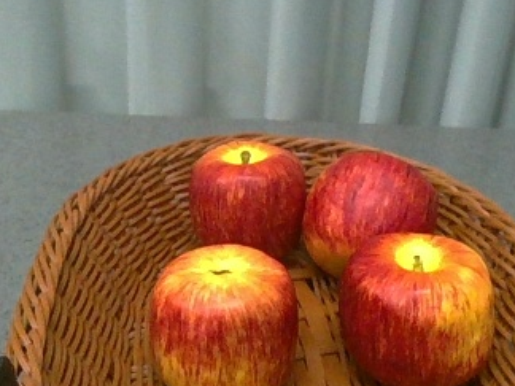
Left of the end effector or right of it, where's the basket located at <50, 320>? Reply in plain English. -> From what I can see, left.
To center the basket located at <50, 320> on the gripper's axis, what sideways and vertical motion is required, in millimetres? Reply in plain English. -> Shift 76 millimetres left and 90 millimetres down.
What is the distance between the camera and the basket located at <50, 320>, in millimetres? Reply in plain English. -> About 257 millimetres.
